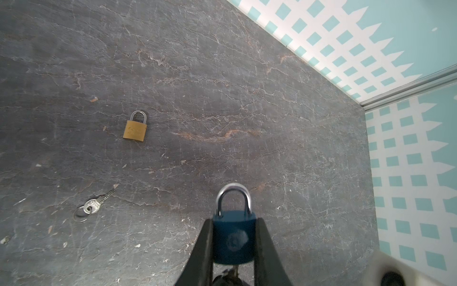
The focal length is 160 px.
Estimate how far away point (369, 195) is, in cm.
47.9
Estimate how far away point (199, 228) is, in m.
0.24
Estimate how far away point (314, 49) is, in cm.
49.2
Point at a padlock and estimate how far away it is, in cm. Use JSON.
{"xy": [234, 234], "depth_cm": 7.8}
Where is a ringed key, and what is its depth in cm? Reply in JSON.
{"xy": [92, 205], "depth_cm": 18.9}
